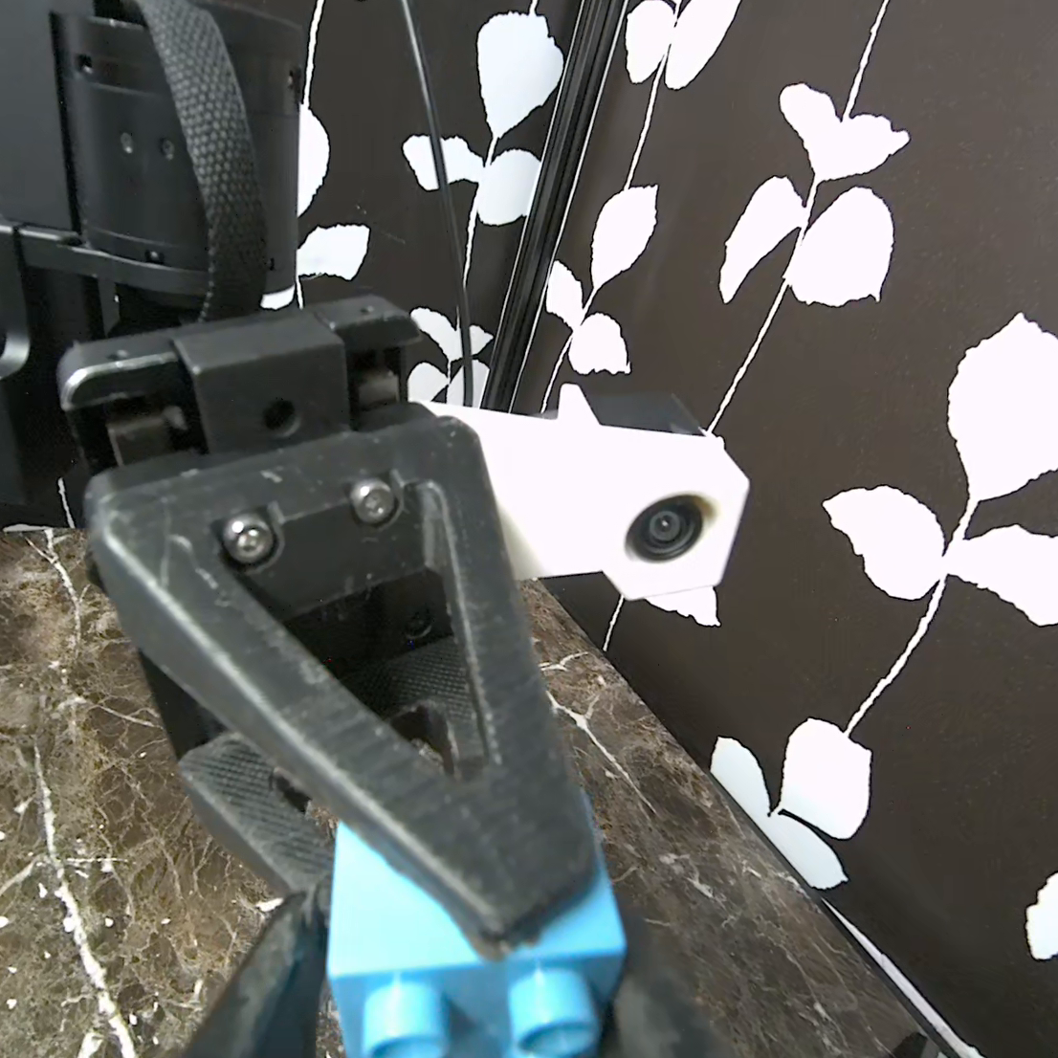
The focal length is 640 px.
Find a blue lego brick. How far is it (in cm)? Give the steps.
Location: (444, 1014)
Edges: (328, 961), (616, 984)
Apparent span = √((616 − 328)² + (984 − 961)²) = 289 px
Real span ≈ 3.3 cm
Depth = focal length × real span / apparent span = 640 × 3.3 / 289 = 7.3 cm
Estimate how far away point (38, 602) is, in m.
0.560
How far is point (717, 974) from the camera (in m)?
0.443
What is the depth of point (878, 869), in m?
0.504
